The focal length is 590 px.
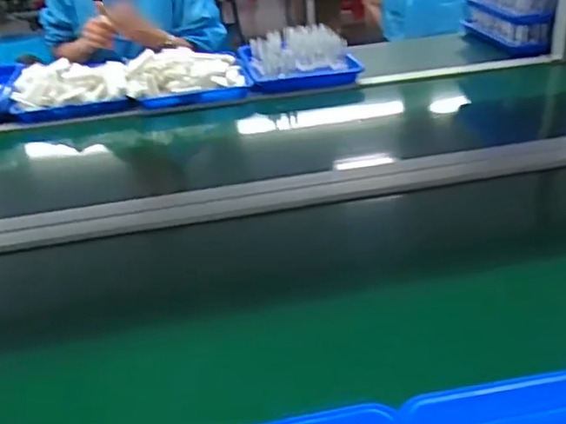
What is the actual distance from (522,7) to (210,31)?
2.659 feet

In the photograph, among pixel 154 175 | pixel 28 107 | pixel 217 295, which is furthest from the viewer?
pixel 217 295

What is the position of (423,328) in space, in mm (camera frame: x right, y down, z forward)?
(413, 343, 1740)

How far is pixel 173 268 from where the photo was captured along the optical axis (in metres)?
1.94

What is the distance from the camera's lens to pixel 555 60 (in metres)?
1.42

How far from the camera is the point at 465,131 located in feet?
6.18

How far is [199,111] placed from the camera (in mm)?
1318

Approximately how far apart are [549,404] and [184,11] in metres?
1.40

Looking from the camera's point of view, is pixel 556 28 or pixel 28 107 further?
pixel 556 28

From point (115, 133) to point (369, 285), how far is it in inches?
43.09

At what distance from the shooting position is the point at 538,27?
144.6 cm

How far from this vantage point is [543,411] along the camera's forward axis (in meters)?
0.51

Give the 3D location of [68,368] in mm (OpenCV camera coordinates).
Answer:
(-687, 502, 1897)

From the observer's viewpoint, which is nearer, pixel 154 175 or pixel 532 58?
pixel 532 58

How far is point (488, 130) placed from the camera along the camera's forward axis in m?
1.80

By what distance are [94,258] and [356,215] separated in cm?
87.7

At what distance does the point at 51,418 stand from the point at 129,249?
1.929 feet

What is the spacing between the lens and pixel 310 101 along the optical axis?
4.379ft

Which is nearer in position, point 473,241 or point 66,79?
point 66,79

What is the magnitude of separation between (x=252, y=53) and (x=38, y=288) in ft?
3.31

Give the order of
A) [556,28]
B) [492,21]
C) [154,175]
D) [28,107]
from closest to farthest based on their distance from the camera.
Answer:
[28,107] → [556,28] → [492,21] → [154,175]

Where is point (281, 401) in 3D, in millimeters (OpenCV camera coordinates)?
(-6, 630, 1968)

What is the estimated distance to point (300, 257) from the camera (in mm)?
2064
